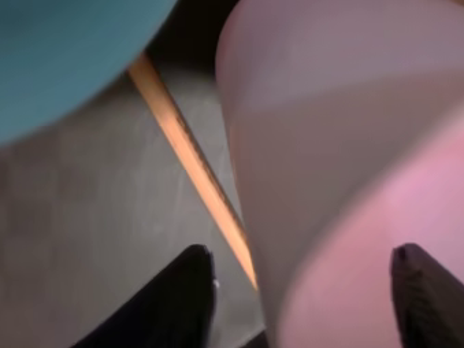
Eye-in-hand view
Q: Give the sideways, vertical and forward/back distances from the fingertips to the pinkish-white cup. (Unit: centimeters) A rough figure will do.
A: 2 cm right; 4 cm up; 2 cm back.
